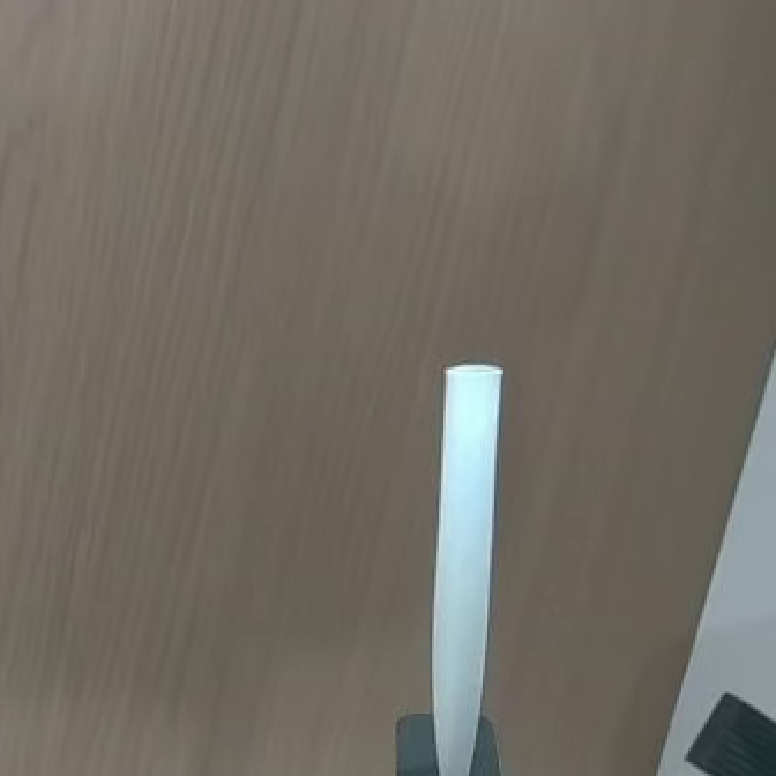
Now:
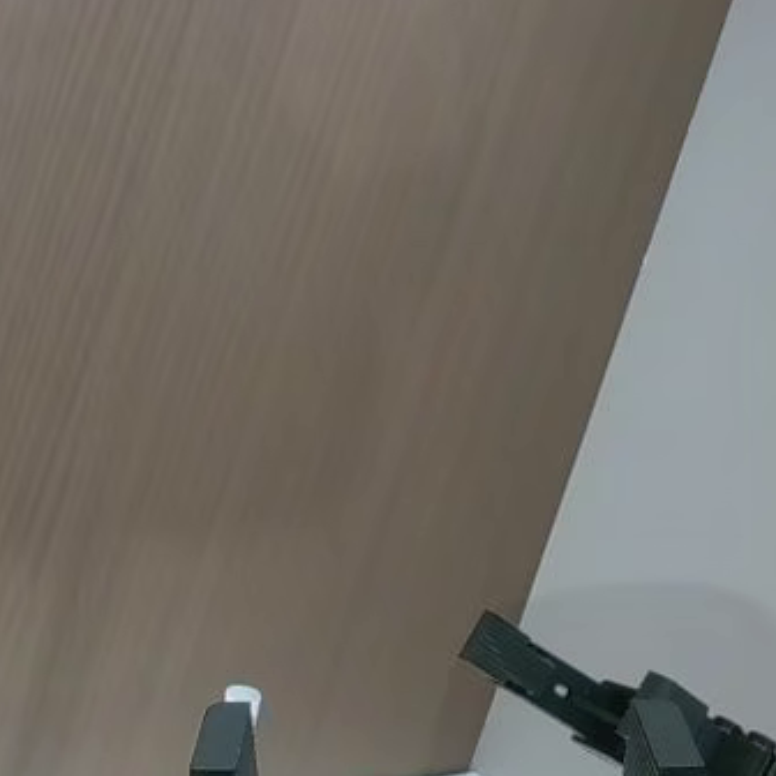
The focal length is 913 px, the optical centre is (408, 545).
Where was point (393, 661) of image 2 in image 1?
[559, 726]
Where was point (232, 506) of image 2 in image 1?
[377, 601]
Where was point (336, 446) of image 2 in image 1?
hidden
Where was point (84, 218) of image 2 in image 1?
[190, 321]
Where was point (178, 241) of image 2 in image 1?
[296, 325]
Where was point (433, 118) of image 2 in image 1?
[566, 130]
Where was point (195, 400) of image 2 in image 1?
[328, 496]
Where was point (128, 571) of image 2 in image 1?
[272, 692]
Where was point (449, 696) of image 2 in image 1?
[619, 749]
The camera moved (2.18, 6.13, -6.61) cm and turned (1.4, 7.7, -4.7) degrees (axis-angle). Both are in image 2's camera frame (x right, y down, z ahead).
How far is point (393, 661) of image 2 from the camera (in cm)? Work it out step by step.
In image 1: (559, 726)
Lens distortion: small
Corrected for the turn = (559, 726) rotated by (-1.4, -7.7, 4.7) degrees = (419, 754)
Shift in y = 754 - 661 = 93 px
Pixels from centre = 754 - 545 = 209 px
Depth = (focal length * move down - pixels from centre * move ahead) / shift = (913 * 6.13 - 209 * (-6.61)) / 93 = (5596.69 - (-1381.49)) / 93 = 6978.18 / 93 = 75.0 cm
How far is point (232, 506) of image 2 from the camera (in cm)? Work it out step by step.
In image 1: (377, 601)
Lens distortion: small
Corrected for the turn = (377, 601) rotated by (-1.4, -7.7, 4.7) degrees = (247, 617)
Shift in y = 617 - 506 = 111 px
Pixels from centre = 617 - 545 = 72 px
Depth = (focal length * move down - pixels from centre * move ahead) / shift = (913 * 6.13 - 72 * (-6.61)) / 111 = (5596.69 - (-475.92)) / 111 = 6072.61 / 111 = 54.7 cm
